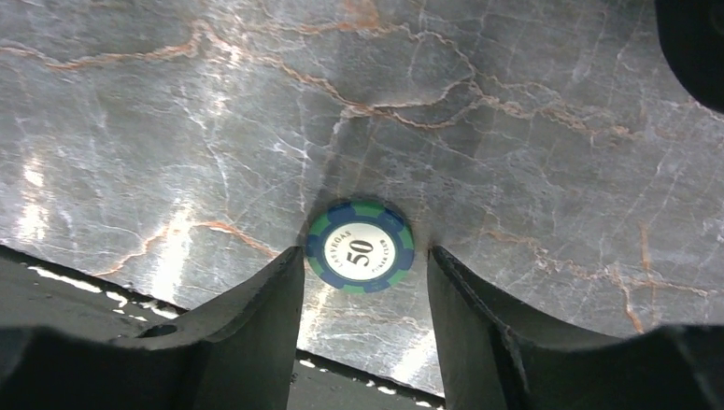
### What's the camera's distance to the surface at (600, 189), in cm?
13.5 cm

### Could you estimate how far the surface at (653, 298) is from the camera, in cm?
15.8 cm

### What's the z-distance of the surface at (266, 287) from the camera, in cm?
10.2 cm

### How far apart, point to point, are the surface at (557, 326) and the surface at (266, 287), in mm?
67 mm

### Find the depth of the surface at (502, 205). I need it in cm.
14.0 cm

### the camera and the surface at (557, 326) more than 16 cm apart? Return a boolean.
False

